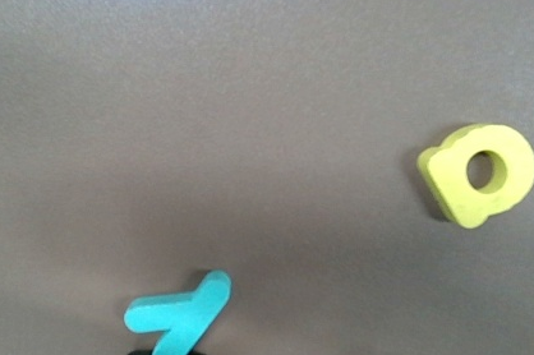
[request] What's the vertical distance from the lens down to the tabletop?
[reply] Around 14.2 cm.
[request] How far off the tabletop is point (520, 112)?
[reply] Around 0.0 cm.
